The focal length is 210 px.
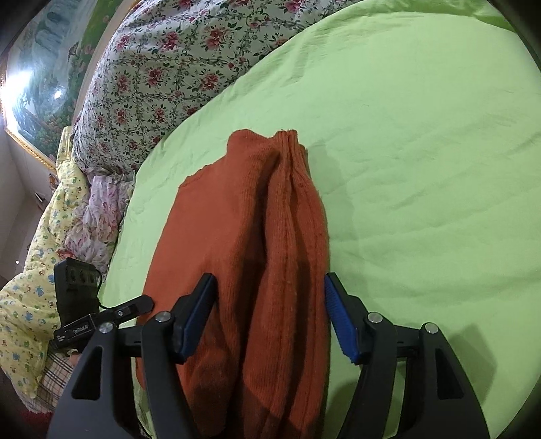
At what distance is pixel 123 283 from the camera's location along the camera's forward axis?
404mm

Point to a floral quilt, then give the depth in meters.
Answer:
(176, 67), 0.317 meters

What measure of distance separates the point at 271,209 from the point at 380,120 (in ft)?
0.379

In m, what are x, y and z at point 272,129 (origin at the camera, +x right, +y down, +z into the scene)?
(0.003, -0.118, 0.240)

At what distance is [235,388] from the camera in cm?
8.6

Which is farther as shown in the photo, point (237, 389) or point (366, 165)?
point (366, 165)

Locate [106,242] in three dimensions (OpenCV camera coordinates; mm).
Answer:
(-557, 62, 551)

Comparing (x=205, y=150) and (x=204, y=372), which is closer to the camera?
(x=204, y=372)

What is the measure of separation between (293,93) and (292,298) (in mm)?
253

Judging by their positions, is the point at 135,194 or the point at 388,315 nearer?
the point at 388,315

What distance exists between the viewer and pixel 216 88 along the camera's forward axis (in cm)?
37.7

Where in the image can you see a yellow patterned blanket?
(30, 286)

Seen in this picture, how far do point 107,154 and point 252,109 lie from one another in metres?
0.571

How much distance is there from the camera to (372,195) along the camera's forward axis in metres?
0.120

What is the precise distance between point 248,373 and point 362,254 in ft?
0.293

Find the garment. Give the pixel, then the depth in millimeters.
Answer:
[257,243], 121 millimeters

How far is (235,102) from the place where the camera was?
13.50 inches

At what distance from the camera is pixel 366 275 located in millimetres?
102

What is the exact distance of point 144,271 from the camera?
0.340 m

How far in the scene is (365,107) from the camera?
5.96 inches
